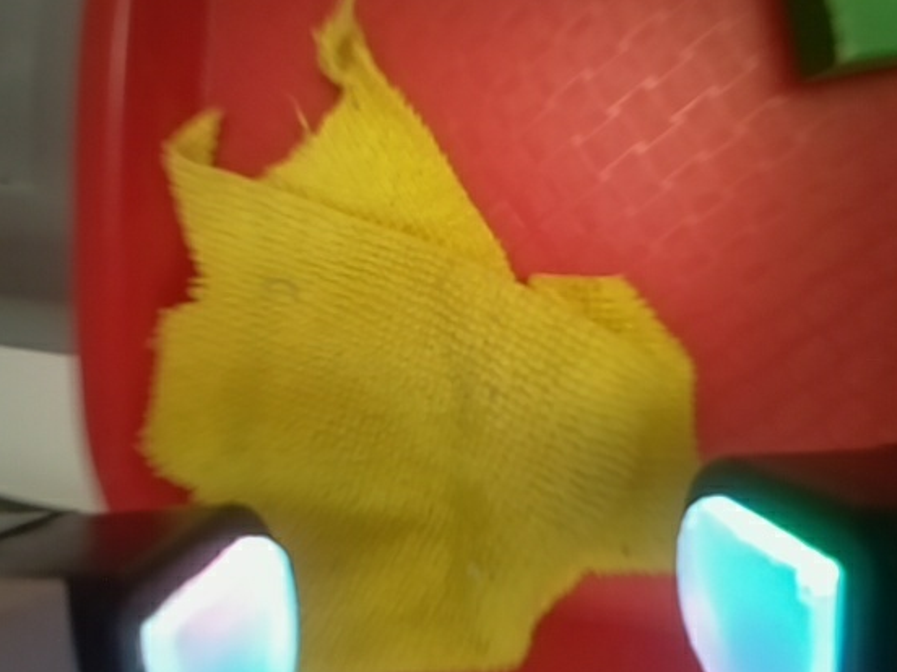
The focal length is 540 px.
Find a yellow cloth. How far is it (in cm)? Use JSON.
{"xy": [459, 439], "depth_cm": 9.8}
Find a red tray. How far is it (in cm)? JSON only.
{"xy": [827, 236], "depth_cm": 9.4}
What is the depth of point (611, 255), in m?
0.098
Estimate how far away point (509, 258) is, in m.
0.099
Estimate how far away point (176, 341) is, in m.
0.102
